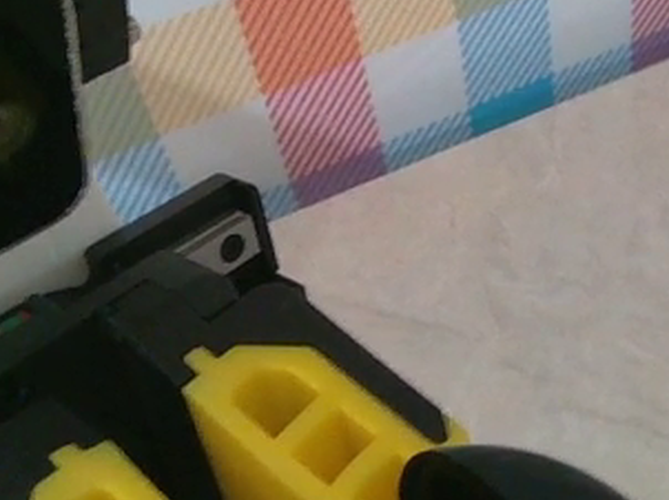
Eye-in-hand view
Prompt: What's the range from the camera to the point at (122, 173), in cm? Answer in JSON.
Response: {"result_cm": 69.0}

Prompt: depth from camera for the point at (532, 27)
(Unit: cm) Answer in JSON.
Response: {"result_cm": 75.3}

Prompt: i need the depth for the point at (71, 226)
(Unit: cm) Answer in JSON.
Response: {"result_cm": 15.1}

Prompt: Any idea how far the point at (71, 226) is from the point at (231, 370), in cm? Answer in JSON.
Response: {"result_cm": 4.3}

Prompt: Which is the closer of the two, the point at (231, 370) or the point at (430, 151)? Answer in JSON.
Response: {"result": "point at (231, 370)"}

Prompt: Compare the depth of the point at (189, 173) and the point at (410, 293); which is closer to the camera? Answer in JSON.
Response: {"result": "point at (410, 293)"}

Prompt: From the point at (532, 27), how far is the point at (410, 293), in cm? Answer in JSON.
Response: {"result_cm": 29.5}

